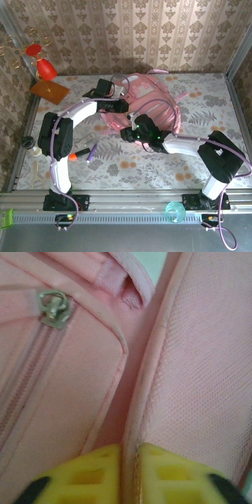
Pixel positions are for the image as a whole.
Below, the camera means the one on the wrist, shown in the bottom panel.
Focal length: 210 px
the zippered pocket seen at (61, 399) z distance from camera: 91 mm
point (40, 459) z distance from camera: 87 mm
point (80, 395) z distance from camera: 94 mm
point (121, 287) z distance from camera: 103 mm
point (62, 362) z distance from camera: 91 mm
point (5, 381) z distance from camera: 82 mm
